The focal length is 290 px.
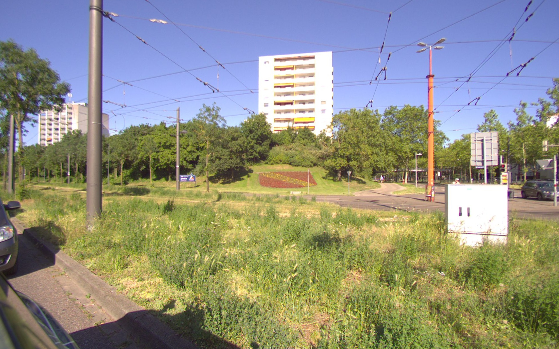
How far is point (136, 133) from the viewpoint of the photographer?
198ft

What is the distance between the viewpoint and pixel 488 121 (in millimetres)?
53149

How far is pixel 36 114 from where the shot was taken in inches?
677

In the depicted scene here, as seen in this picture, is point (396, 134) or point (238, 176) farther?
point (396, 134)

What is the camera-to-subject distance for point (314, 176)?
4949 centimetres

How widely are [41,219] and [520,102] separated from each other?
194 feet

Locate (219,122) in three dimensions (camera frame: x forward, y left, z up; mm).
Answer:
(24218, 4629, 4130)

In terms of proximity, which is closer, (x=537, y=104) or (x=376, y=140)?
(x=537, y=104)

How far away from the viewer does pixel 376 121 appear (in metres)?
73.2

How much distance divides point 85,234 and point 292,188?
36.2m

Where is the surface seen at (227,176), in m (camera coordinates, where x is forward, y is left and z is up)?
(51.21, 8.42, -0.47)

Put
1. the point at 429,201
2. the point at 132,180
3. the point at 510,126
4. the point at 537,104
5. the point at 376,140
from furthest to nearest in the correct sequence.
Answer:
the point at 376,140
the point at 132,180
the point at 510,126
the point at 537,104
the point at 429,201

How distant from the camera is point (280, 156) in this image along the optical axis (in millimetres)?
54450

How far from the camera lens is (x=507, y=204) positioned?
6.27m

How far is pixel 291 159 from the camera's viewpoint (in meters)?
53.3

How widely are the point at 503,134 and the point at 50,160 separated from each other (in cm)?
8518

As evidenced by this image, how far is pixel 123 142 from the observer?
123 feet

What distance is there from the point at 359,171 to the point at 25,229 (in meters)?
46.5

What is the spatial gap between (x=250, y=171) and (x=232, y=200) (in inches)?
1294

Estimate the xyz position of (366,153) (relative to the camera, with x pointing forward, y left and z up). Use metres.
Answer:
(44.28, -13.95, 3.05)

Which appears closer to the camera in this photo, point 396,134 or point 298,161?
point 298,161

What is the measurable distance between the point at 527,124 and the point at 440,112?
2334cm

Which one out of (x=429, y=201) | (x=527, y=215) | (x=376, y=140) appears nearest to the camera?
(x=527, y=215)
